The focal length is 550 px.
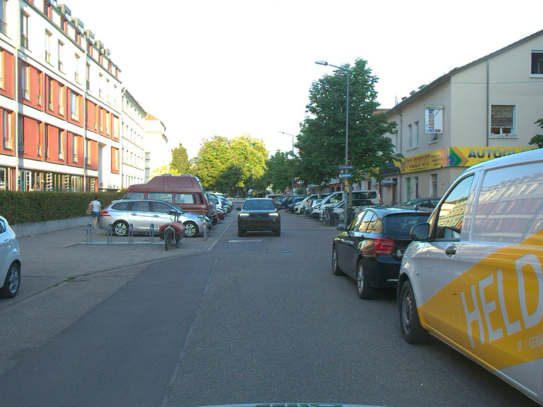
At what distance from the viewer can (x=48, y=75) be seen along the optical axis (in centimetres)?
4147

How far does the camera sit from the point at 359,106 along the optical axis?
113 ft

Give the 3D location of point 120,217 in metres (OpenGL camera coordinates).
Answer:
(-6.03, -0.52, -21.91)

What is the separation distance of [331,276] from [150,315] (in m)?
4.65

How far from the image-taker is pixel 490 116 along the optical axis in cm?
3018

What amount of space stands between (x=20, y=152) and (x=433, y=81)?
88.6ft

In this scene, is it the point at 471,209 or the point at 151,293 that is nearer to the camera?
the point at 471,209

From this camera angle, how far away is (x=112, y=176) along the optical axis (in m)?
61.0

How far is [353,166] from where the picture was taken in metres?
30.3

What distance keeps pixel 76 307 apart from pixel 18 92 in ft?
105

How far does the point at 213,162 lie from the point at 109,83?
2235 cm

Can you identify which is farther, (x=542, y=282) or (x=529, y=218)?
(x=529, y=218)

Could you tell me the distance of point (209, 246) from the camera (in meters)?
18.0

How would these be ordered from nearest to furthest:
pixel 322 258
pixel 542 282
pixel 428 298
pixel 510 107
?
pixel 542 282, pixel 428 298, pixel 322 258, pixel 510 107

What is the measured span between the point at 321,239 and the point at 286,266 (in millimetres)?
8155

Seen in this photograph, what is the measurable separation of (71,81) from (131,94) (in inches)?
872

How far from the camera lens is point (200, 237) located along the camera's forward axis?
855 inches

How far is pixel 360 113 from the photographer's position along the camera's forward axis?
32041mm

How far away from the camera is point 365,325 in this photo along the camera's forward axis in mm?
7192

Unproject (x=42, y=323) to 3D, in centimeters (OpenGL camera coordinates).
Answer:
(-310, -155, -745)

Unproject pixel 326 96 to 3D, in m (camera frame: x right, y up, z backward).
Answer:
(3.31, 6.20, -33.11)

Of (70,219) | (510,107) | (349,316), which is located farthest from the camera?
(510,107)

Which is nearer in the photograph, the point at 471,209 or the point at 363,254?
the point at 471,209
